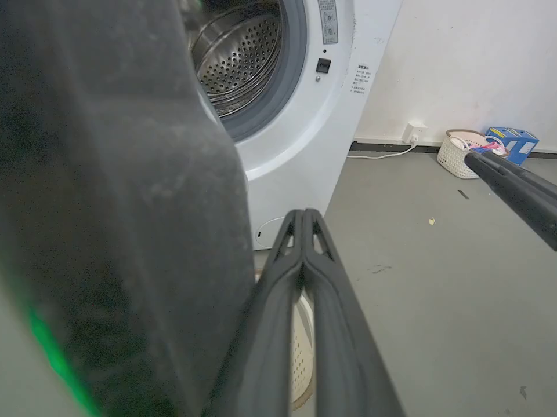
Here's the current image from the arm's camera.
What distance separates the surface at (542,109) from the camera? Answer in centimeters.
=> 132cm
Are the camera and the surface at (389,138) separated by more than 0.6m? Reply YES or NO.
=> YES
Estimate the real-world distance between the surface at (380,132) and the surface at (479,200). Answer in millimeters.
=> 518mm
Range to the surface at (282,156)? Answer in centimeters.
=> 55cm
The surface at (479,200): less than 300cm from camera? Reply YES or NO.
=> YES
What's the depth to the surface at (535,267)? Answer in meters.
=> 0.86m
